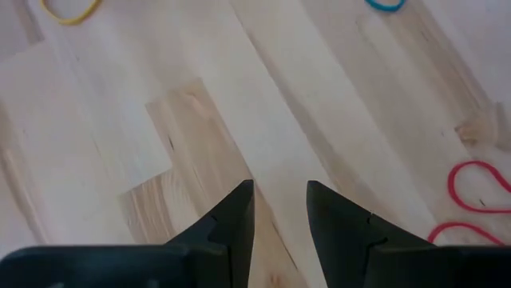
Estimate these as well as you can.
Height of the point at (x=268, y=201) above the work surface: 0.0 centimetres.
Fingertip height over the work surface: 6.0 centimetres.
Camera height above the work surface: 17.2 centimetres.
